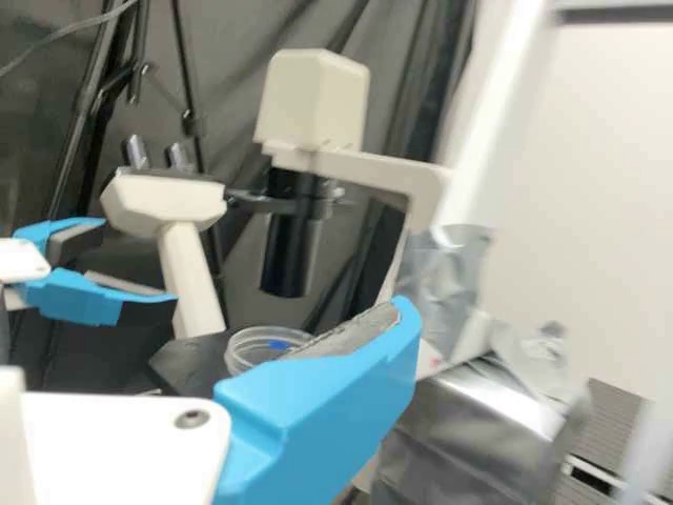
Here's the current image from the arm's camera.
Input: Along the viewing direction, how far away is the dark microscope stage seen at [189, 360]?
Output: 16.4 inches
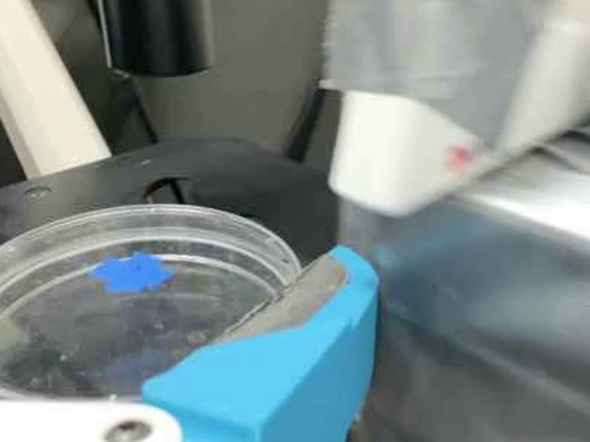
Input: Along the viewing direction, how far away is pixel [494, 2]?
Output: 5.0 inches
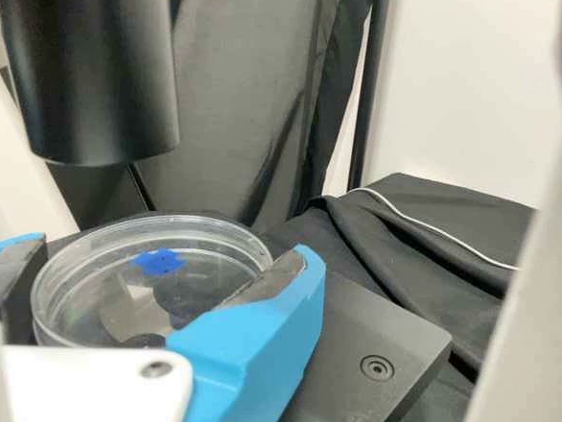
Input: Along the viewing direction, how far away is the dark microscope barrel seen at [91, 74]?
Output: 4.2 inches
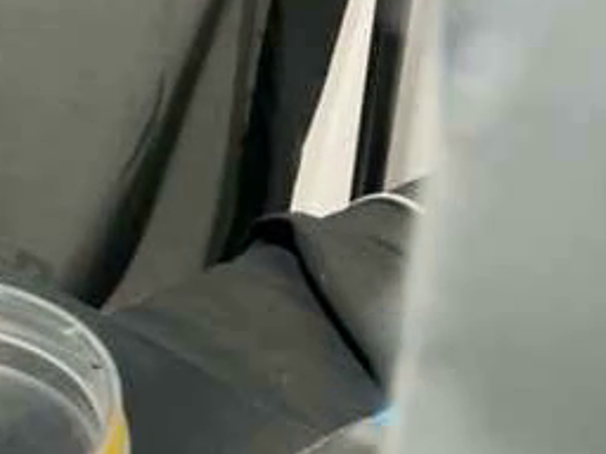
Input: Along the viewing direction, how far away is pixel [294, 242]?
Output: 28.5 inches
